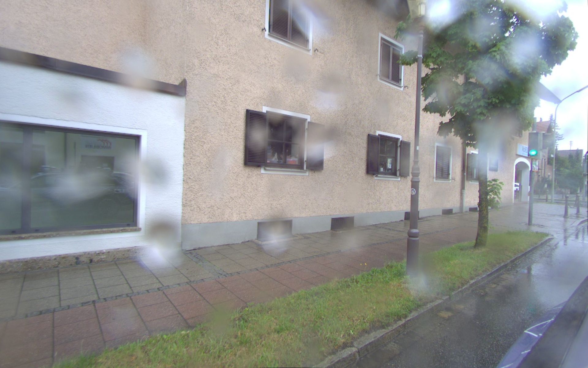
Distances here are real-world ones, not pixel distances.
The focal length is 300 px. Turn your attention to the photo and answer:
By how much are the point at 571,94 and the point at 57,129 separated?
93.1 ft

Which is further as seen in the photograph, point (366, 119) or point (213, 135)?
point (366, 119)

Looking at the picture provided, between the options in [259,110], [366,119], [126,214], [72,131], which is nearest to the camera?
[72,131]

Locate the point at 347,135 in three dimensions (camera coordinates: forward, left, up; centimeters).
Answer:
(837, -159, 120)

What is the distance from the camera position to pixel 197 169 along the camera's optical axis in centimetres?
582

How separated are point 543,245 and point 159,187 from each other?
8.65 meters

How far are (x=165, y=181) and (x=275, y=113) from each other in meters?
2.83

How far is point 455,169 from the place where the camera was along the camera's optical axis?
1254 centimetres

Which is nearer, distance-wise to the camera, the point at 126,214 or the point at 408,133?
the point at 126,214

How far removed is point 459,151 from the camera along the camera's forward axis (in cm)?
1279

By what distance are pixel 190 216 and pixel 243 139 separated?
1.87 m

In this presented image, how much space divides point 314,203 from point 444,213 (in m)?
6.77

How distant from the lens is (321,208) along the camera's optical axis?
7.89m

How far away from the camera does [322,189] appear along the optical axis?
7.89 metres

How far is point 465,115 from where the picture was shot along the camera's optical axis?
5828 millimetres

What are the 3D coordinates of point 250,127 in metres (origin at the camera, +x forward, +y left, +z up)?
(6.43, 0.83, 1.08)

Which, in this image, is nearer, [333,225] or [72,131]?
[72,131]

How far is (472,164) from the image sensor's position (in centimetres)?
1344

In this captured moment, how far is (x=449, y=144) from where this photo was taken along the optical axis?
12194 millimetres

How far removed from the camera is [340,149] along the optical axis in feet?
27.1

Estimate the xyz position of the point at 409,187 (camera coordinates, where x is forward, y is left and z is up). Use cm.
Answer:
(1047, -411, -23)

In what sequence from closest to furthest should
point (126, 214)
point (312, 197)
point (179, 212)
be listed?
point (126, 214) → point (179, 212) → point (312, 197)

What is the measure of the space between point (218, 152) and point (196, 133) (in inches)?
22.0
